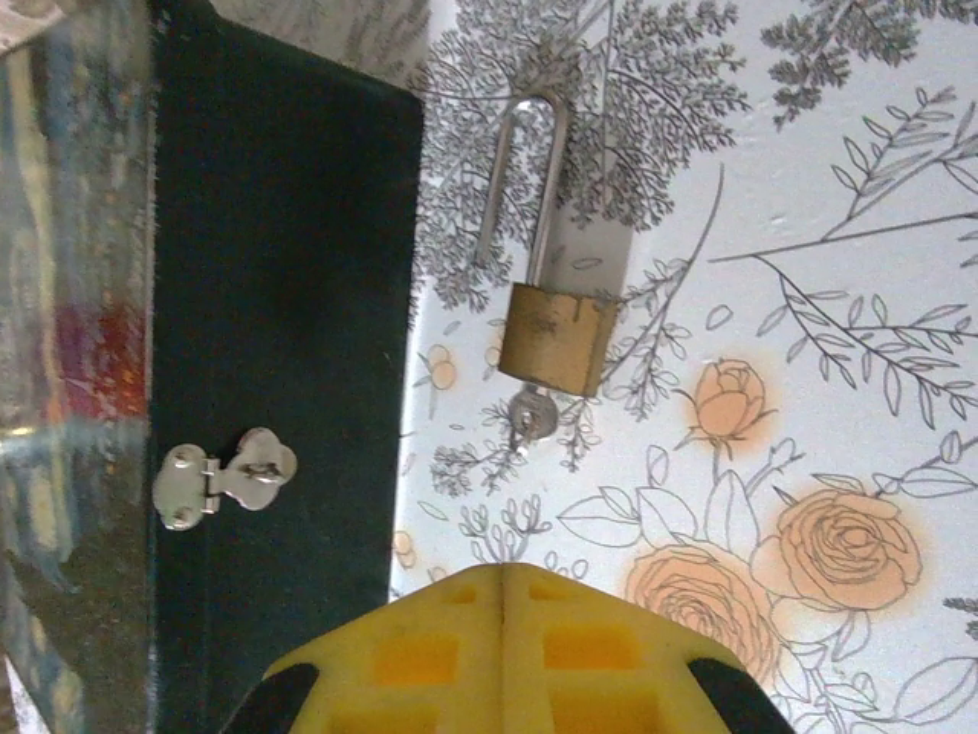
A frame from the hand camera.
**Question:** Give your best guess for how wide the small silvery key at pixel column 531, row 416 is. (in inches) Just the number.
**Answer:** 0.7

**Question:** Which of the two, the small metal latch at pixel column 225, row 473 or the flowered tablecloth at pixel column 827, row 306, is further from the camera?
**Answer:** small metal latch

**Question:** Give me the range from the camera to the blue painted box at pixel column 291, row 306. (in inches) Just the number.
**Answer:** 6.4

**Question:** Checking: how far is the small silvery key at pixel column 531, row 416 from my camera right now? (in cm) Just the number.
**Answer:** 17.8

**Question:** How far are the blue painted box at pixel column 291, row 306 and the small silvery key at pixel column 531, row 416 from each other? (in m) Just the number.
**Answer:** 0.075

